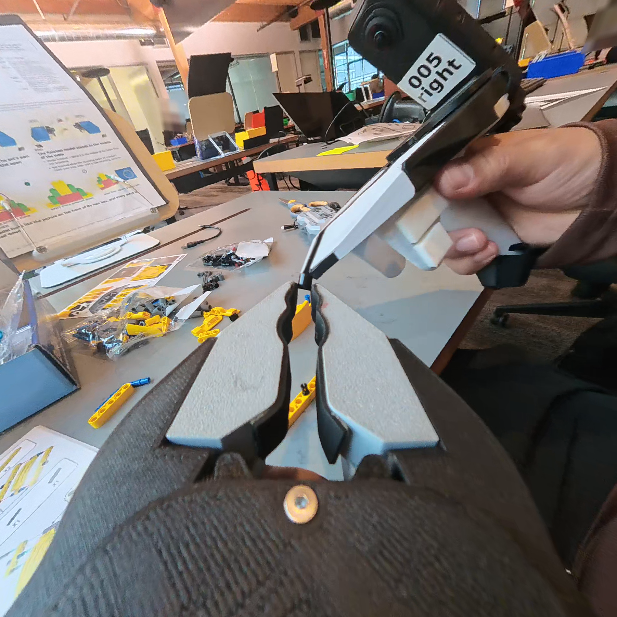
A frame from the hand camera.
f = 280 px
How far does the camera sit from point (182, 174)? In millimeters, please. 1703 millimeters
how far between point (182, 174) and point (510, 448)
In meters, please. 1.994 meters
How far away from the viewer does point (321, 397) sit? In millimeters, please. 74 millimeters
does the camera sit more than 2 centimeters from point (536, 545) yes
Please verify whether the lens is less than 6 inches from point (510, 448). no
